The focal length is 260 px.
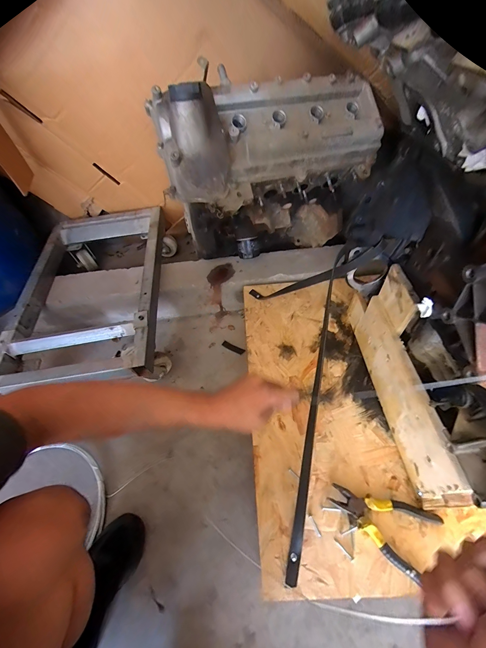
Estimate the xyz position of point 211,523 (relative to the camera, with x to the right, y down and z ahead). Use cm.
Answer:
(-7.4, 46.9, 61.6)

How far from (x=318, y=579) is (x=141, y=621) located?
387 mm

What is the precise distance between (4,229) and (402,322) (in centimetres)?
114.3

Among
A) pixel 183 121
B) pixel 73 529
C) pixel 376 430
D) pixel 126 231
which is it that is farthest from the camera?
pixel 126 231

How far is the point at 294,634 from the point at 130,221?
1.250 m

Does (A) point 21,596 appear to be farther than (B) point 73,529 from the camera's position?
No

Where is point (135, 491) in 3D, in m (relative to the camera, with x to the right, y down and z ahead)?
(-0.273, 0.424, 0.662)

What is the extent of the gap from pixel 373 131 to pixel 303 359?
52.0 centimetres

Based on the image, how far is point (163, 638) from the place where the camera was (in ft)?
1.709

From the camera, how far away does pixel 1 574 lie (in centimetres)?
24.1

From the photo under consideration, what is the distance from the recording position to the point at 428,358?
0.498 meters

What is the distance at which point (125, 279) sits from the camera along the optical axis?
91.1 centimetres

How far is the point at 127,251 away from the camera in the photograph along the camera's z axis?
125.4 cm

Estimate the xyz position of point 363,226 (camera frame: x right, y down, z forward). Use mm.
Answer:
(219, -178, 477)

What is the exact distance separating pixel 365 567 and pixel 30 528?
51.5cm

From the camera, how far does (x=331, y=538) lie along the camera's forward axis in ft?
1.576

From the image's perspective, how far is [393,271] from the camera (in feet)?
1.671

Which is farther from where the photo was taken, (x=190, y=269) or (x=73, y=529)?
(x=190, y=269)

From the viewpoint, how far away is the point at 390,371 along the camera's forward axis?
1.794 ft

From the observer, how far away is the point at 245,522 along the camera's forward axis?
1.963ft

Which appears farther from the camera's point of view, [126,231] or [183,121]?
[126,231]

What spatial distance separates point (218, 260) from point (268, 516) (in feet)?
2.396

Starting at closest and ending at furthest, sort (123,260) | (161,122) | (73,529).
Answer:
(73,529) < (161,122) < (123,260)
